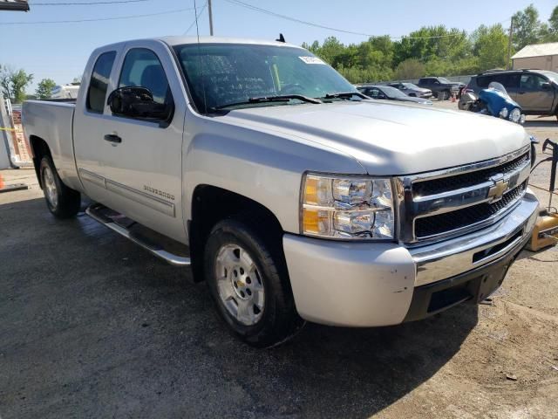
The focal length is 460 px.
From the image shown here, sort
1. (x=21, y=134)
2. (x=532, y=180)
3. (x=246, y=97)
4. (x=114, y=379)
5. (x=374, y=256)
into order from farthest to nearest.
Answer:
(x=21, y=134) > (x=532, y=180) > (x=246, y=97) > (x=114, y=379) > (x=374, y=256)

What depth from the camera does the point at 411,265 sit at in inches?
83.4

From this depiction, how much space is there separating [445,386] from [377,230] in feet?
3.39

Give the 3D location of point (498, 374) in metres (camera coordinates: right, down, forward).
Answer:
(1.24, 0.94, 2.62)

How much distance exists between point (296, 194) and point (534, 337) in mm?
1921

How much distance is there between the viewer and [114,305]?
3607 mm

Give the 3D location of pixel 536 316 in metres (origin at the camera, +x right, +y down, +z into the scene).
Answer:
(1.79, 0.74, 3.21)

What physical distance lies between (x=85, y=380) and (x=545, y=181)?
23.2ft

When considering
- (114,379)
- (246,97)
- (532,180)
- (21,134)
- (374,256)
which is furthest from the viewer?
(21,134)

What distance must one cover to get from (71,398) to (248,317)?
3.51 feet

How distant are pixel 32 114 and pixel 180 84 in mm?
3531

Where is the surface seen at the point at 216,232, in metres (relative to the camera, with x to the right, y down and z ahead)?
(-0.38, 0.14, 2.84)

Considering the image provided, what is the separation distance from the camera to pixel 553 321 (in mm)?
3141

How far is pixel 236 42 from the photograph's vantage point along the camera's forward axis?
3758 millimetres

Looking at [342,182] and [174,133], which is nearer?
[342,182]

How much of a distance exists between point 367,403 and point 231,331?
0.97 m

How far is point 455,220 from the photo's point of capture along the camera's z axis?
241 centimetres

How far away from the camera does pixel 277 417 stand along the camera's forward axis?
2.32m

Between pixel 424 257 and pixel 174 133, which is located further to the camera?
pixel 174 133

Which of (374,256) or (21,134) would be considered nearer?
(374,256)

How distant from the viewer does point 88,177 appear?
4.53 metres

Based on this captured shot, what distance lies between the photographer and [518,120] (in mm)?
5605

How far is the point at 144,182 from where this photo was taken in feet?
11.6
